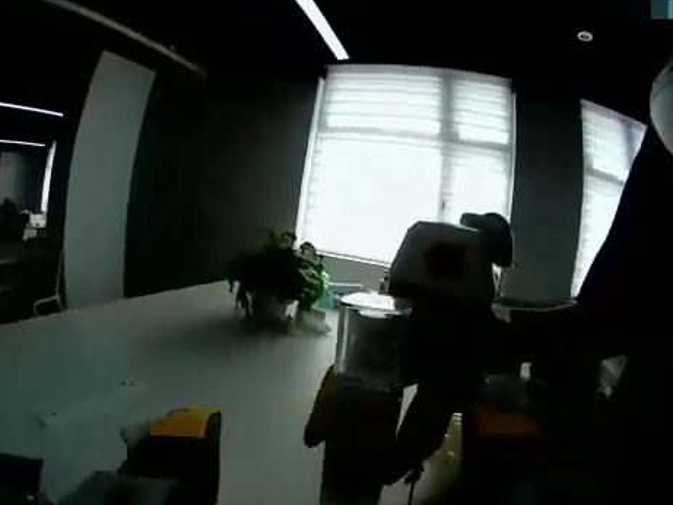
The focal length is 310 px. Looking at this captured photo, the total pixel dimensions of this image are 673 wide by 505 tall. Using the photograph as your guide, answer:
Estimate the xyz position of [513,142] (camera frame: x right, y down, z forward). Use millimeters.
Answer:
(1430, -926, 2107)

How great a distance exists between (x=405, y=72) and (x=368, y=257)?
1722 mm

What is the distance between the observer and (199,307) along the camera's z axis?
3.852ft

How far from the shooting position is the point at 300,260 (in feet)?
3.750

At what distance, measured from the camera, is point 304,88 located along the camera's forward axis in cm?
262.7

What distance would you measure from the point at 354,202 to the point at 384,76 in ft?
4.003

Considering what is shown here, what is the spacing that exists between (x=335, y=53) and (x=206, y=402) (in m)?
2.505

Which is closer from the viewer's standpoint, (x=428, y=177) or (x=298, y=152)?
(x=428, y=177)

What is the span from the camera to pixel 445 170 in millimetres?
2342

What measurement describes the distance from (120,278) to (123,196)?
2.618ft

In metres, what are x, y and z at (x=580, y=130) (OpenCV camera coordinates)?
(2.067, -1.095, 1.867)

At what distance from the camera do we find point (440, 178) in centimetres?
236.3

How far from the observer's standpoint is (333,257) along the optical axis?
8.615 ft

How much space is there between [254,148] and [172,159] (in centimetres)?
117.0

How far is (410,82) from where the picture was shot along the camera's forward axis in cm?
238.4

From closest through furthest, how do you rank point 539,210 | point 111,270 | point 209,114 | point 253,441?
1. point 253,441
2. point 539,210
3. point 111,270
4. point 209,114

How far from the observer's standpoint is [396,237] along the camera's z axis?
98.48 inches

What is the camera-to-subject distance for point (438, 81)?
2301mm

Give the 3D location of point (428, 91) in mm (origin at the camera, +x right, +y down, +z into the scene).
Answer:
(786, -1418, 2339)

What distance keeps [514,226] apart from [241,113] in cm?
275.6

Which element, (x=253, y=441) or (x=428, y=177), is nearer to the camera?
(x=253, y=441)

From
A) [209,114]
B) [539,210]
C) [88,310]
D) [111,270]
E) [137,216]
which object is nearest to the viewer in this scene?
[88,310]

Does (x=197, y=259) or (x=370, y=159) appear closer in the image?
(x=370, y=159)
